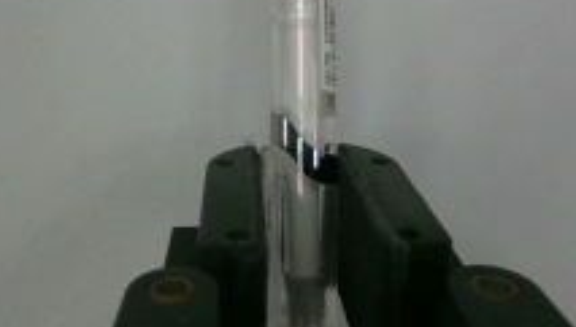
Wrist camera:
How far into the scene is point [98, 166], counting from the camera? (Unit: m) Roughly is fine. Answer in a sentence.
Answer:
The depth is 0.12 m.
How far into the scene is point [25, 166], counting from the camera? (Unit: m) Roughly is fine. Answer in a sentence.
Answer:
The depth is 0.12 m.
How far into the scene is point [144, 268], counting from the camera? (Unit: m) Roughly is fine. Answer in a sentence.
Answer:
The depth is 0.12 m.
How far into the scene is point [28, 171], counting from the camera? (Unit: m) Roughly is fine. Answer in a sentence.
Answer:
The depth is 0.12 m.
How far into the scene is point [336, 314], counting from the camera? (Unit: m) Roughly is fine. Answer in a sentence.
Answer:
The depth is 0.09 m.
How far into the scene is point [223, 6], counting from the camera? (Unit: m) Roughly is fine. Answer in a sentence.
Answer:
The depth is 0.12 m.
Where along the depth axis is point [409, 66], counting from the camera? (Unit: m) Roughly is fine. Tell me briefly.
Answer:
About 0.12 m.
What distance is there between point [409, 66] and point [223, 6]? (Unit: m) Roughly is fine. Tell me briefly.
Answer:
Looks like 0.04 m.
